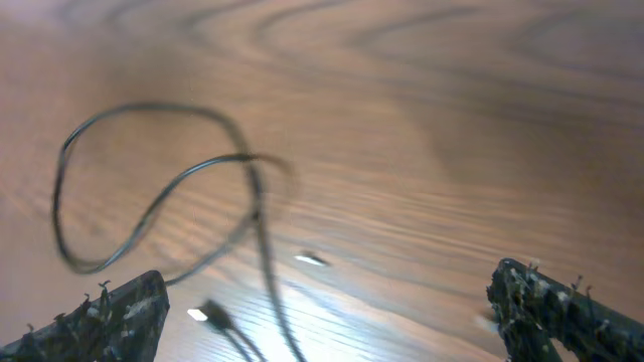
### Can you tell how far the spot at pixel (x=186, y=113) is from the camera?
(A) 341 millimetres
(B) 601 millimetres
A

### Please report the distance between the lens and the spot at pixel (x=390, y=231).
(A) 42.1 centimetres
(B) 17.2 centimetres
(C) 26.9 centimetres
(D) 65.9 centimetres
C

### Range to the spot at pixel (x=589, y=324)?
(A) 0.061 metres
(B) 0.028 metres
A

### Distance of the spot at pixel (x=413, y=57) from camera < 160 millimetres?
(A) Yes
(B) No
B

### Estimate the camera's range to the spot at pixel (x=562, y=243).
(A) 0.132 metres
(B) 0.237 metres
B

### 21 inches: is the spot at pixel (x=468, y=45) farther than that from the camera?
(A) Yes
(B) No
B

